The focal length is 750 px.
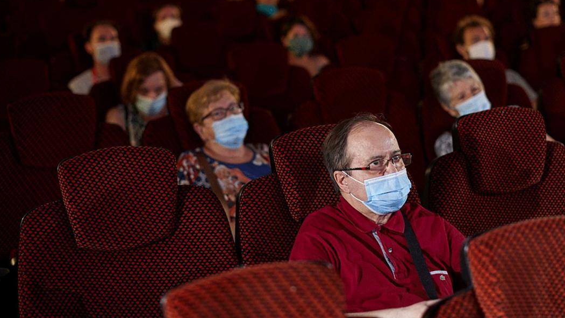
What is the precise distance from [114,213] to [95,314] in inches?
10.6

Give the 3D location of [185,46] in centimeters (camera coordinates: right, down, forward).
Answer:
(-65, -75, 498)

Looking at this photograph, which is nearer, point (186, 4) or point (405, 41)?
point (405, 41)

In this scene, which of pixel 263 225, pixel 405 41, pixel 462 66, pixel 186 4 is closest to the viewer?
pixel 263 225

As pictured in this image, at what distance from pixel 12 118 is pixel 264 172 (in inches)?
38.7

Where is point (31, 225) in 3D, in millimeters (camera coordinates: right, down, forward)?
(-644, 171, 1937)

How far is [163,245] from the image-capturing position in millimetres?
2033

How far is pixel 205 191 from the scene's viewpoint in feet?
6.90

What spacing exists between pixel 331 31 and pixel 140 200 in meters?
4.45

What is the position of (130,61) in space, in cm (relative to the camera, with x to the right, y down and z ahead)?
(-84, -54, 417)

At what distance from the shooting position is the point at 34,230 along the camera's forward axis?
1935 millimetres

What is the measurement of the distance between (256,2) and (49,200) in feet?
13.1

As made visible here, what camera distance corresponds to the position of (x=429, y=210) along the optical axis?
232 centimetres

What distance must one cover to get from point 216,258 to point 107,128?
114 centimetres

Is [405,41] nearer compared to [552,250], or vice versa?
[552,250]

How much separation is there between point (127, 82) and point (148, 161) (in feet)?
6.34

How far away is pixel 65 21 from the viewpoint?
5.90 metres

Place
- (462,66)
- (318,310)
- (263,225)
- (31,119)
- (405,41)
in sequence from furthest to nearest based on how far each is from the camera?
(405,41)
(462,66)
(31,119)
(263,225)
(318,310)

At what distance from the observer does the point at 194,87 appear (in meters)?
3.16

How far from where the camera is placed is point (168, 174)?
6.70ft

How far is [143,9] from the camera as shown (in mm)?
5833

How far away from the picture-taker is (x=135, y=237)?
1967 mm

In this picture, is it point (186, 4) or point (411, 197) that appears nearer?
point (411, 197)
